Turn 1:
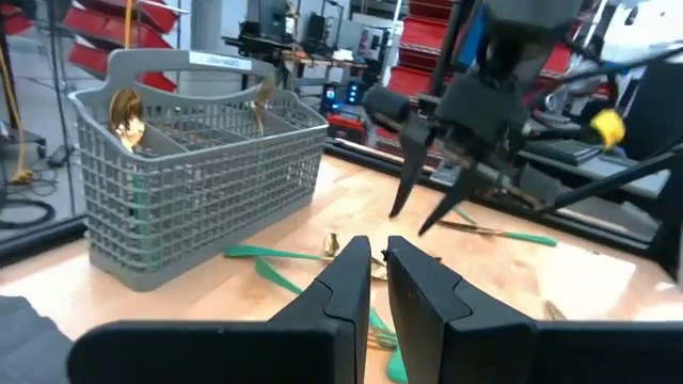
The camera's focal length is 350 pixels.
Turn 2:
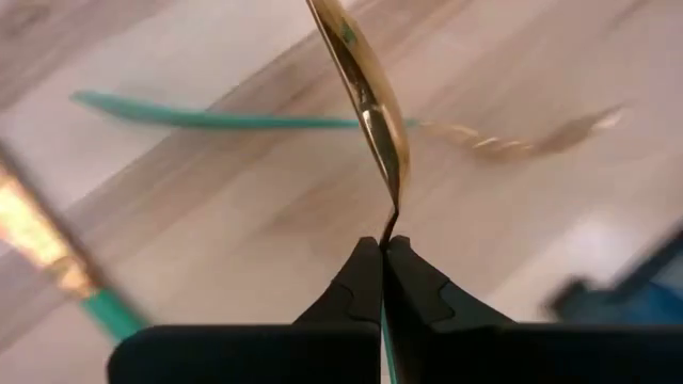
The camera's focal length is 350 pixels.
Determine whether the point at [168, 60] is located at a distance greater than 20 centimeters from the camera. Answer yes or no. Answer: No.
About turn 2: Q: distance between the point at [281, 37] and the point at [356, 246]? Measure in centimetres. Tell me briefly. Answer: Estimated: 8.3 centimeters.
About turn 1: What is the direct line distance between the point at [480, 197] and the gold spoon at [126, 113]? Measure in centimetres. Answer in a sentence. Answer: It's about 64.1 centimeters.
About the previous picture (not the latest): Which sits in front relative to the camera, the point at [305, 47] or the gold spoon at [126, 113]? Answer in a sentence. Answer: The gold spoon at [126, 113] is closer to the camera.
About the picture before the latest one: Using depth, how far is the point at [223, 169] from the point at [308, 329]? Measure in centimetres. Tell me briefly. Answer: Around 34.0 centimeters.
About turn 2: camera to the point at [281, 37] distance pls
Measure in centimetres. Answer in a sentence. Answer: The depth is 12.7 centimeters.
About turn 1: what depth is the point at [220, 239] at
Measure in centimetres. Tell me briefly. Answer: 38.9 centimeters, roughly.
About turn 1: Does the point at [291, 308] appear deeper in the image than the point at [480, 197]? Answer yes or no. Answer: No.
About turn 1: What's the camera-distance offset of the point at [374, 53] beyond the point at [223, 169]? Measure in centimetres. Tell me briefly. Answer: Roughly 438.4 centimeters farther from the camera.
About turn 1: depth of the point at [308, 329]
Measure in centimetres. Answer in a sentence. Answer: It's 3.5 centimeters away.
